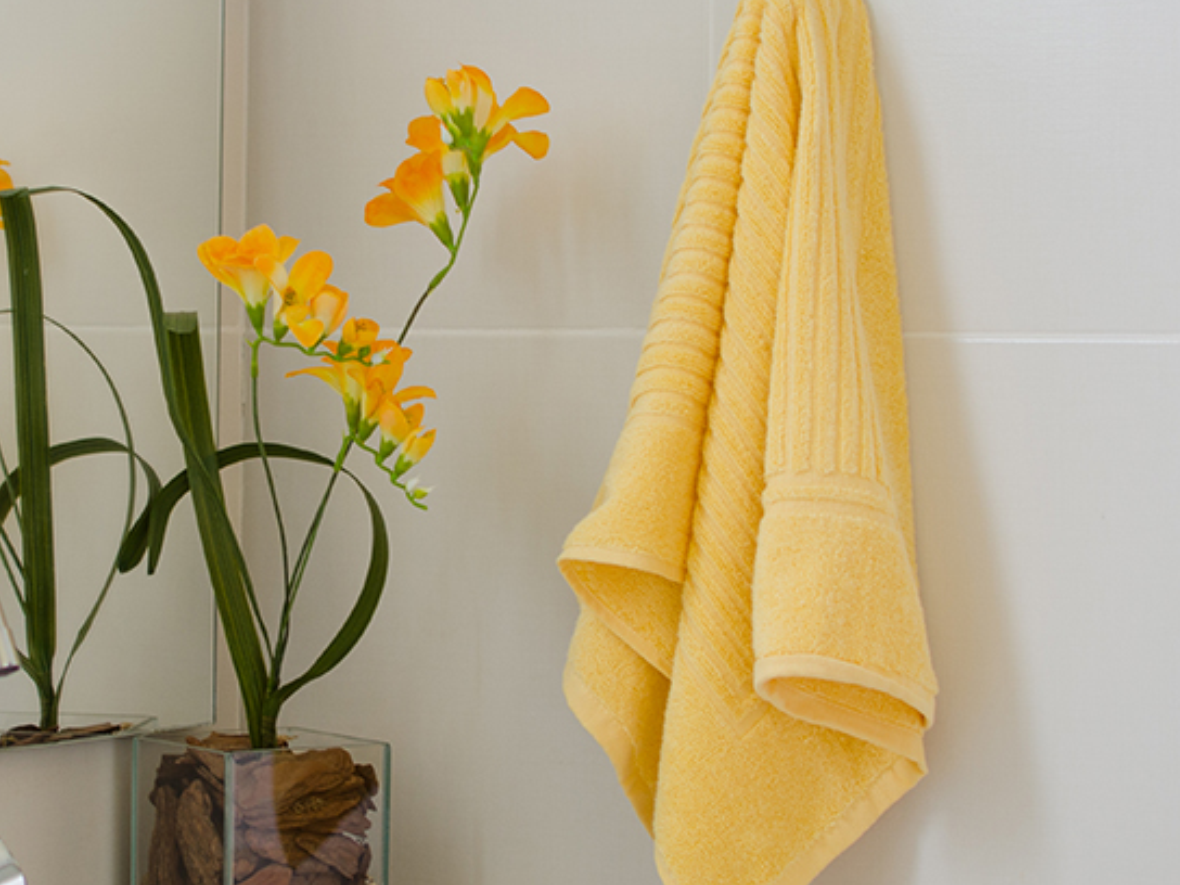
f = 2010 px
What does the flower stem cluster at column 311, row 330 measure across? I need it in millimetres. 71 millimetres
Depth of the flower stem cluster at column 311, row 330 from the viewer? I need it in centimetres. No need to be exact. 89 centimetres
